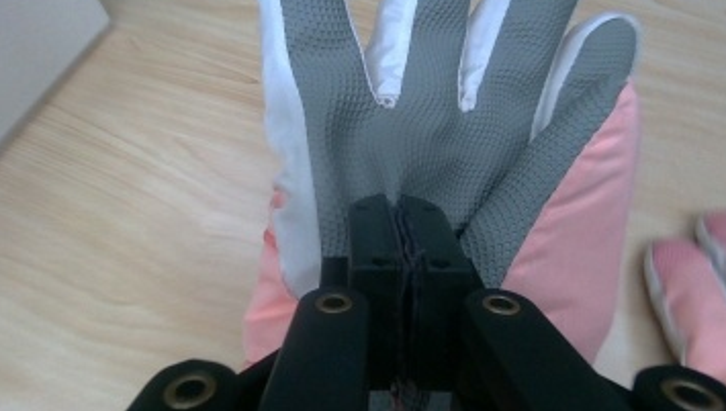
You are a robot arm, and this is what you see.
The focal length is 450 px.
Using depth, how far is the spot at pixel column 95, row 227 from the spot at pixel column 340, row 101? Between the spot at pixel column 95, row 227 and the spot at pixel column 340, row 101, the distance is 0.172 m.
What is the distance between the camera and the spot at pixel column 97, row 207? The scene depth at the spot at pixel column 97, row 207 is 0.242 m.
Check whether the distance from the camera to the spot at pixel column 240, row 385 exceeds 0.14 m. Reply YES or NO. NO
